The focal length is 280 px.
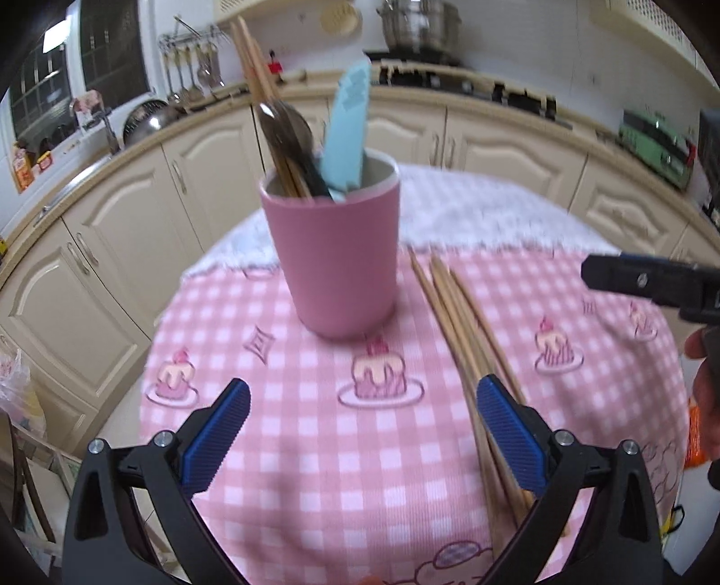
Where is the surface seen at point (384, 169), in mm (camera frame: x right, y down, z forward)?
(13, -82, 158)

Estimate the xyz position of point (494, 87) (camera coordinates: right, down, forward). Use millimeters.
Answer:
(455, -737, 660)

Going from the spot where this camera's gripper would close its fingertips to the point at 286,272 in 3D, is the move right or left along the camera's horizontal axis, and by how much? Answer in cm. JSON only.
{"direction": "left", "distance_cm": 4.8}

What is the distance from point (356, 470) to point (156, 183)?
1.048m

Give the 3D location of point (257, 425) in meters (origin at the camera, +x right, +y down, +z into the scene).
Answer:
(-0.068, 0.080, 0.157)

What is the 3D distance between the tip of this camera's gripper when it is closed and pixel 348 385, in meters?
0.051

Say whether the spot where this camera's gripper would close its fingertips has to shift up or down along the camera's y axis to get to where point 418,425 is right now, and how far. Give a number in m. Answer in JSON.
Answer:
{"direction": "down", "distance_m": 0.042}

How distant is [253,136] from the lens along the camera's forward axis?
0.980 m

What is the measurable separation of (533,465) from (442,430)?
99mm

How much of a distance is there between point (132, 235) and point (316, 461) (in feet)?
3.313

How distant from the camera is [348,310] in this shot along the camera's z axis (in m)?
0.177

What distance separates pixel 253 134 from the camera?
3.218 feet

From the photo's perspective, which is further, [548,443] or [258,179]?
[258,179]

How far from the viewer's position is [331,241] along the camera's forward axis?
0.135 m

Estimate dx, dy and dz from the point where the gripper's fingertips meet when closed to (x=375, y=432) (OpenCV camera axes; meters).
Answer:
(0.008, 0.045, 0.025)

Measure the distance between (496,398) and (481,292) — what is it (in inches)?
5.90

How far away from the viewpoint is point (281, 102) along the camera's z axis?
0.140m

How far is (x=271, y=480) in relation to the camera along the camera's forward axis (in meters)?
0.134

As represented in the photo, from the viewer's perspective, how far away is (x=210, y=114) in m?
0.755

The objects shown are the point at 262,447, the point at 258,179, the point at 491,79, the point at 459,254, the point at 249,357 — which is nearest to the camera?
the point at 262,447

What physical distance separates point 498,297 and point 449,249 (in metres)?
0.069

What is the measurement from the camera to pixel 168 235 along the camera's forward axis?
0.845 metres

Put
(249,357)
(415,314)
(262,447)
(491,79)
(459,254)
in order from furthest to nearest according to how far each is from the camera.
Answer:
(491,79) → (459,254) → (415,314) → (249,357) → (262,447)

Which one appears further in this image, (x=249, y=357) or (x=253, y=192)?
(x=253, y=192)

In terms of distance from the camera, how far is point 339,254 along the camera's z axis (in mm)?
142

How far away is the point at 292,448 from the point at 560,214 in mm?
423

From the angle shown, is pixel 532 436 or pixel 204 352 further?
pixel 204 352
